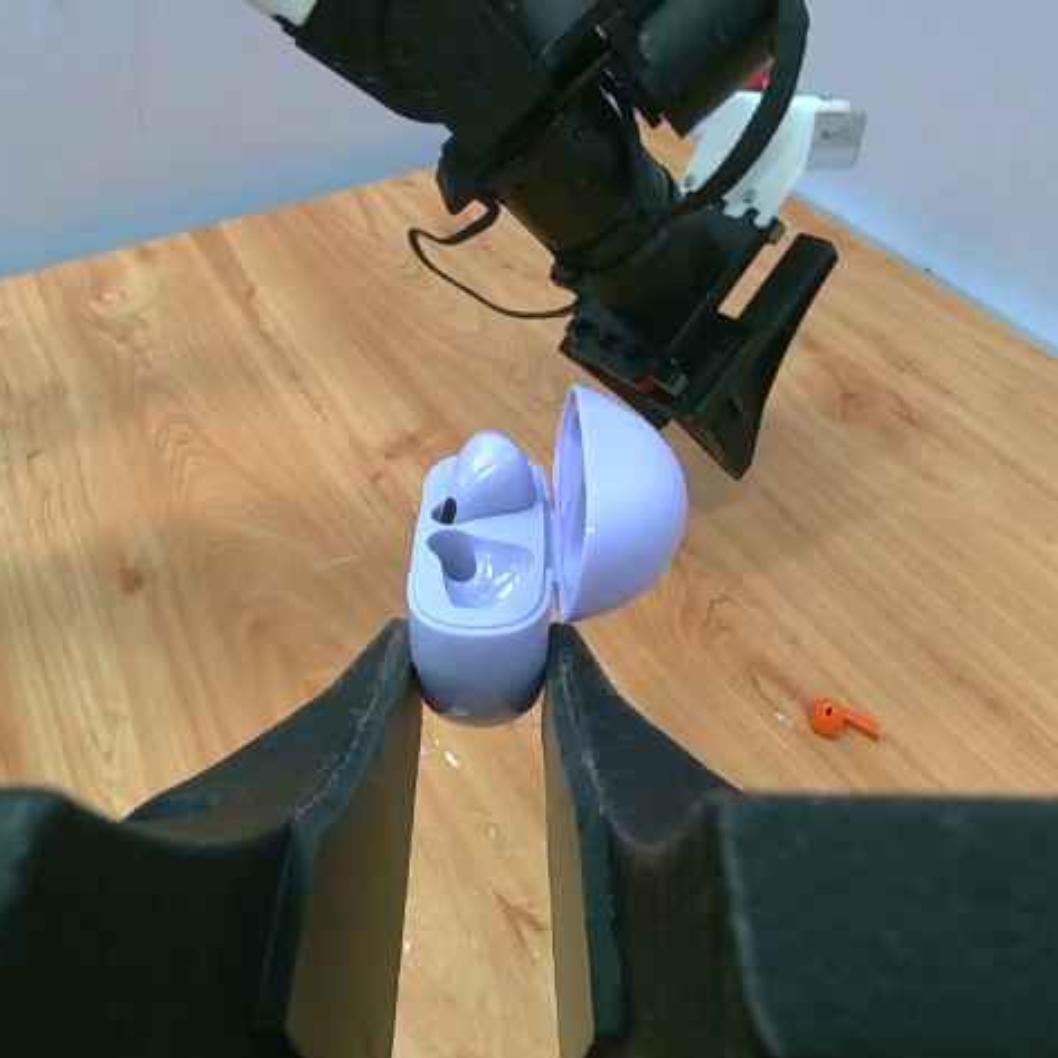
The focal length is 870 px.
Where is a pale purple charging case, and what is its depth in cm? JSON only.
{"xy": [584, 542], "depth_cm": 11.5}
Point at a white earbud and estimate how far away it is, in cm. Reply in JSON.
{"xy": [495, 482], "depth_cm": 13.5}
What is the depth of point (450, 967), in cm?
32.5
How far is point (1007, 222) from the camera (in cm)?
62.2
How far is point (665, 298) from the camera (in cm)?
37.5
